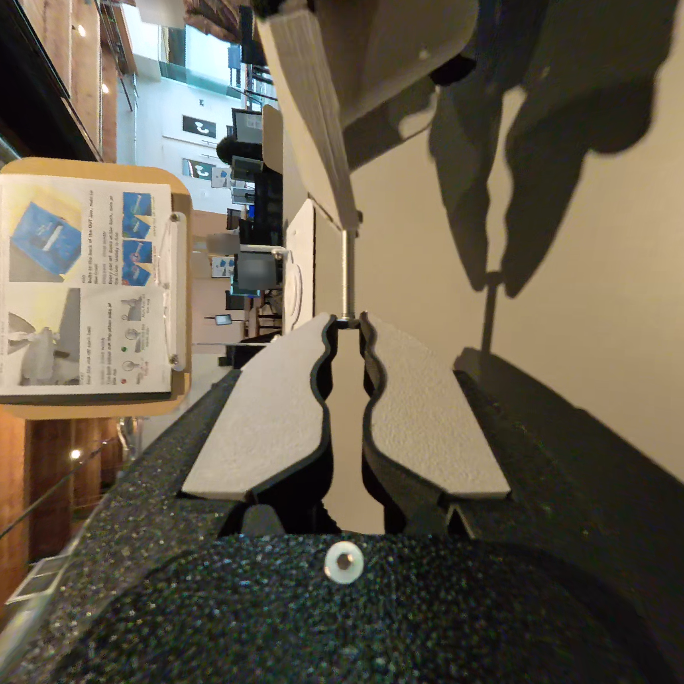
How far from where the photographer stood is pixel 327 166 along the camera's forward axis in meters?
0.097

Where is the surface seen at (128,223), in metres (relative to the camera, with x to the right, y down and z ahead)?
(-0.285, -0.159, 0.437)

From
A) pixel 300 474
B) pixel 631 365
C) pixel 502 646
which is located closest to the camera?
pixel 502 646

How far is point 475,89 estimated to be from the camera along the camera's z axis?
154 millimetres

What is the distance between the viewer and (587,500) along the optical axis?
0.344ft

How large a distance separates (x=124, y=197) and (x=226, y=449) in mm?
498

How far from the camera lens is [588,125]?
10.7cm

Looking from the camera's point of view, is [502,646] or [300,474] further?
[300,474]

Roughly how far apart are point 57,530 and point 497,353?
19.939 feet

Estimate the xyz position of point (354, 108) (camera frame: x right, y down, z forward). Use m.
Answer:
(0.004, -0.068, 0.094)

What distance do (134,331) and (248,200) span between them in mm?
3628

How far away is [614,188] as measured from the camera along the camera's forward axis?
0.100m

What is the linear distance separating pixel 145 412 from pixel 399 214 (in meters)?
0.419

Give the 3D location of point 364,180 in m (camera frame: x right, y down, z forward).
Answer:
(0.019, -0.133, 0.266)

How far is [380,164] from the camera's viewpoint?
242mm

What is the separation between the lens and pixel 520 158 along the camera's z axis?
0.131m

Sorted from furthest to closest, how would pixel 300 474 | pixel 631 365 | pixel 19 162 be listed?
pixel 19 162 > pixel 631 365 > pixel 300 474

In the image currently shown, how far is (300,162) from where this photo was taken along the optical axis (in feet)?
0.345

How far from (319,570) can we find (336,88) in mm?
115

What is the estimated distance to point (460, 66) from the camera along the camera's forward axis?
0.136 meters

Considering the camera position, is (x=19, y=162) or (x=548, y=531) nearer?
(x=548, y=531)

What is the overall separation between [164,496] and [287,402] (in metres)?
0.033

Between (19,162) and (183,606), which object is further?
(19,162)
